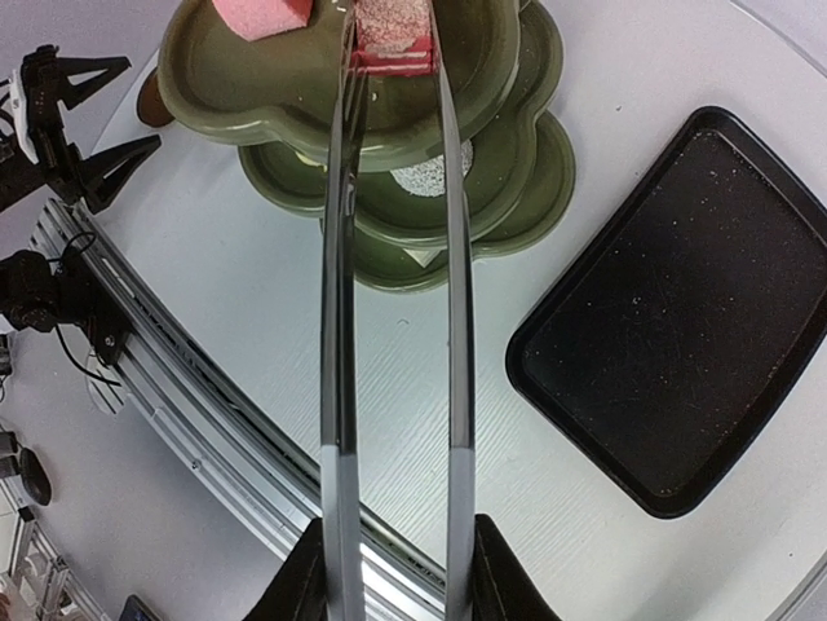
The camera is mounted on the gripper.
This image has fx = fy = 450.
Query: Compute the x-y correction (gripper frame, no approach) needed to point the gripper at the olive-green three-tier flower-shaped stand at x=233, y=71. Measure in millimetres.
Result: 82 millimeters to the left, 111 millimeters up
Query: Please give the horizontal and the vertical move that line up the jaws with the pink-and-white layered cake slice. Measure in millimetres.
Result: 2 millimeters to the left, 116 millimeters up
Query: how far is the olive-green three-tier flower-shaped stand in front of gripper along the direction its pointing
Measure in millimetres.
Result: 161 millimeters
Query: Distance of the pink-and-white layered cake slice from the lens? Measure in millimetres.
Result: 131 millimeters
